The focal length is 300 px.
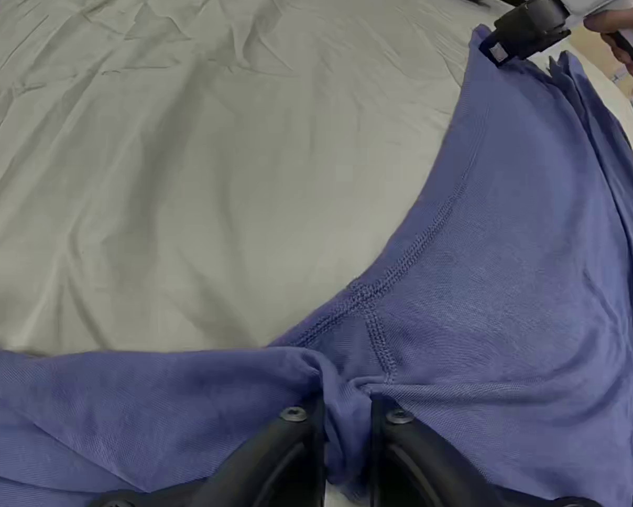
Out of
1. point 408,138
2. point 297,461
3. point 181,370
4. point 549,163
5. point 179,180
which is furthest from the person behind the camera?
point 549,163

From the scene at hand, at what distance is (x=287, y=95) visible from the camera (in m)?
0.139

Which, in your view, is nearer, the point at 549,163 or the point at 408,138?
the point at 408,138

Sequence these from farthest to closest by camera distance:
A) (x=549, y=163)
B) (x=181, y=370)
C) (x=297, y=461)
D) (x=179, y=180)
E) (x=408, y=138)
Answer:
(x=549, y=163) > (x=408, y=138) > (x=179, y=180) > (x=181, y=370) > (x=297, y=461)

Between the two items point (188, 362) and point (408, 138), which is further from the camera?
point (408, 138)

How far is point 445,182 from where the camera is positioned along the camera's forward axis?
0.138 metres

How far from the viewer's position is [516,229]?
0.139 meters

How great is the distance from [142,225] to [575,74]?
42.0cm

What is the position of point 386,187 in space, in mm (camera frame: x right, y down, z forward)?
(31, -30, 127)

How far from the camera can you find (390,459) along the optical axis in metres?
0.066

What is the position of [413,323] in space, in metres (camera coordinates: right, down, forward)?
(0.038, 0.027, 0.110)

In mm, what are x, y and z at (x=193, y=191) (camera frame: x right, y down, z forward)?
(-49, -25, 110)

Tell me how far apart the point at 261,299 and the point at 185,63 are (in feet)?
0.467

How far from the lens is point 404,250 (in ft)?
0.393

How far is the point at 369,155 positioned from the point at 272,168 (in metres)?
0.045

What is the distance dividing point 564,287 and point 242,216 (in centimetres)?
17.4

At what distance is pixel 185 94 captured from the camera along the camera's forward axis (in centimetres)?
13.0

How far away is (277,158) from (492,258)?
0.365ft

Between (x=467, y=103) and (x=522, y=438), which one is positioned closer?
(x=522, y=438)

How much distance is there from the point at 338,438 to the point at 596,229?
0.729ft

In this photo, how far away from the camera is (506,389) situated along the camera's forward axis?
10.8cm

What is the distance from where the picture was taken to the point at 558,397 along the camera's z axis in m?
0.109

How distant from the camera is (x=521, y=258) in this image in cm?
13.3
